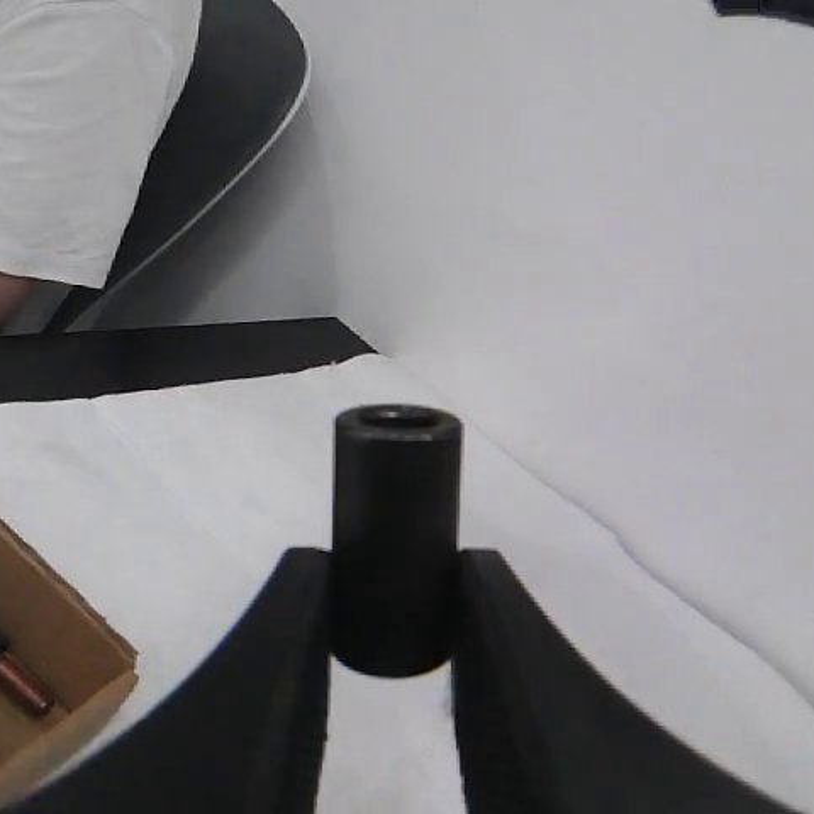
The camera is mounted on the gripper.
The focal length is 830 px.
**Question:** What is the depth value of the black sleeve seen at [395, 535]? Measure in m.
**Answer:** The black sleeve seen at [395, 535] lies at roughly 0.107m from the camera.

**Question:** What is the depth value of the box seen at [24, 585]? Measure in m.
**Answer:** The box seen at [24, 585] lies at roughly 0.349m from the camera.

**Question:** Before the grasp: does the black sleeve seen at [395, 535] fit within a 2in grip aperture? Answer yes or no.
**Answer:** yes

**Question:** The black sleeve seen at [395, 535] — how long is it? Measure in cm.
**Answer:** End to end, the black sleeve seen at [395, 535] spans about 3.6cm.

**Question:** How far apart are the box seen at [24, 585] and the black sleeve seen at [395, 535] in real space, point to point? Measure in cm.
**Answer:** The real-world distance between the box seen at [24, 585] and the black sleeve seen at [395, 535] is approximately 29.3cm.

